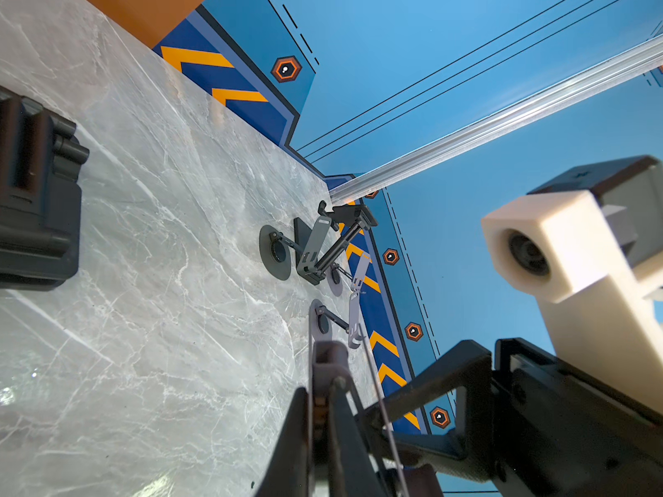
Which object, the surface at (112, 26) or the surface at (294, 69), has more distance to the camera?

The surface at (294, 69).

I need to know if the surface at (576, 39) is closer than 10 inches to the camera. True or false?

False.

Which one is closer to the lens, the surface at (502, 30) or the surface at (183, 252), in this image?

The surface at (183, 252).

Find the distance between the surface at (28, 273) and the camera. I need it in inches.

~5.8 inches.

